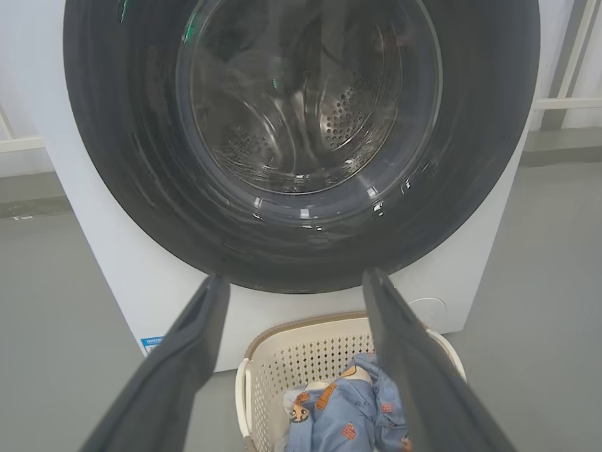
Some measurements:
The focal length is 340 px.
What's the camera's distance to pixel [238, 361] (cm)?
58.5
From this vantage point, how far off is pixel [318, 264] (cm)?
46.0
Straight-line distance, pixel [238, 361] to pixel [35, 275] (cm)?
66.7
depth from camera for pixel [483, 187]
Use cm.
41.1
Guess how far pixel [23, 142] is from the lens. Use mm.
1052
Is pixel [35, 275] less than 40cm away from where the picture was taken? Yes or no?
no
